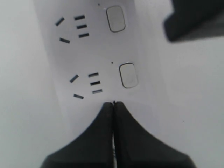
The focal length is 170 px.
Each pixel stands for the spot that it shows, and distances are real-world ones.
the spot at pixel column 28, row 7 to the spot at pixel column 8, row 119 straight line: 9.5 cm.
camera-to-spot at pixel column 46, row 115 distance: 14.8 cm.
the spot at pixel column 28, row 7 camera depth: 14.0 cm.
the spot at pixel column 8, row 119 camera distance: 14.8 cm.
distance from camera to the spot at pixel column 33, row 77: 14.5 cm.
real distance the spot at pixel column 46, row 115 to the spot at pixel column 33, row 77: 3.3 cm.
d(the spot at pixel column 203, row 87, the spot at pixel column 46, row 106): 13.5 cm.
